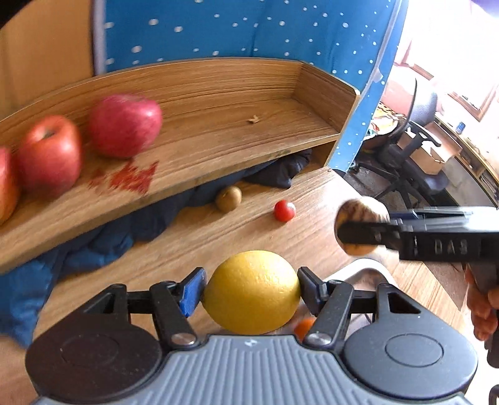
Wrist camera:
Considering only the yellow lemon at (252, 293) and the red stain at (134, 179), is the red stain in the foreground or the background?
The background

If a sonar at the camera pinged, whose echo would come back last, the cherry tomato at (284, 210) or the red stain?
The cherry tomato

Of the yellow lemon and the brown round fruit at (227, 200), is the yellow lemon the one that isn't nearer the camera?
No

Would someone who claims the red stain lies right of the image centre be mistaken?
Yes

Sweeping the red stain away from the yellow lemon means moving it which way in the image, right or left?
Left

